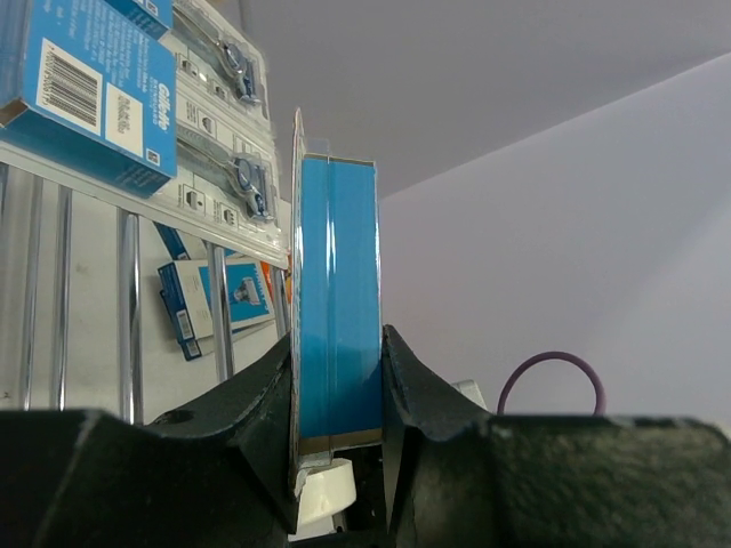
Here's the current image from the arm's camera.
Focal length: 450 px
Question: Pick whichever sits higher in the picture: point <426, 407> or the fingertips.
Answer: the fingertips

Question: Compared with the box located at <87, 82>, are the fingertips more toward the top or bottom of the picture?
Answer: bottom

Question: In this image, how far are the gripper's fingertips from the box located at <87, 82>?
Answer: ~14.9 cm

